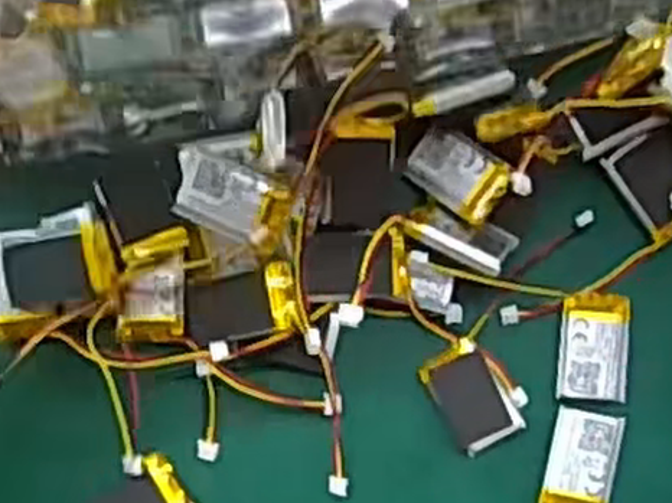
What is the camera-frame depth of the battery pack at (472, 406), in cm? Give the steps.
Edge pixels: (448, 349), (499, 445)
Real span across the view ≈ 3.3 cm
Span in the image = √((499 - 448)² + (445 - 349)²) = 109 px
Focal length ≈ 1080 px
Distance from the camera = focal length × real span / span in the image = 1080 × 3.3 / 109 = 32.7 cm
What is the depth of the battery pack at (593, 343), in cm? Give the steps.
Edge pixels: (596, 293), (590, 405)
Real span across the view ≈ 3.4 cm
Span in the image = √((596 - 590)² + (405 - 293)²) = 112 px
Distance from the camera = focal length × real span / span in the image = 1080 × 3.4 / 112 = 32.8 cm
